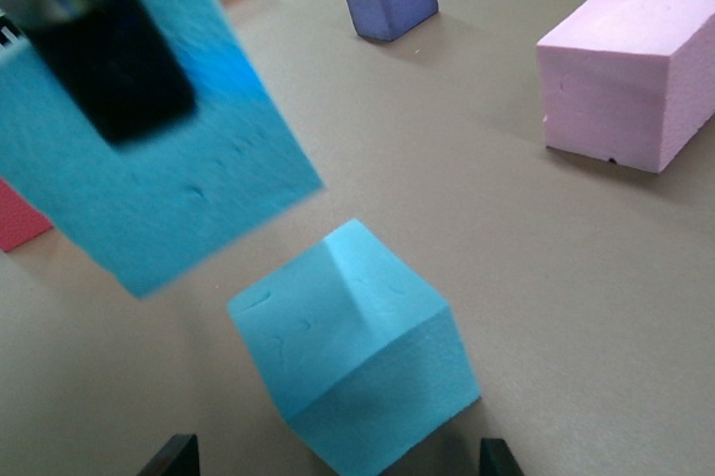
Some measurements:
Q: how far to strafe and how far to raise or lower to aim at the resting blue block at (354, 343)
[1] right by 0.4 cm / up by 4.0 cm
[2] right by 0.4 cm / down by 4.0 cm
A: 1
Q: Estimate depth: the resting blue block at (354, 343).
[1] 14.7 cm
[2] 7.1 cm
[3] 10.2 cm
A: 1
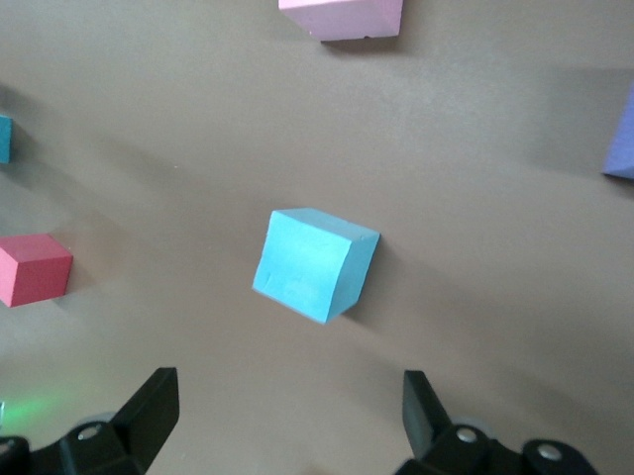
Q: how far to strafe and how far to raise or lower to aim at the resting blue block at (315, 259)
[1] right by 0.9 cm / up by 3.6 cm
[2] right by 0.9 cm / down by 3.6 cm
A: 1
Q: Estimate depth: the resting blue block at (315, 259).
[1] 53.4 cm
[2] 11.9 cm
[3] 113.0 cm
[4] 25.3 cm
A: 4
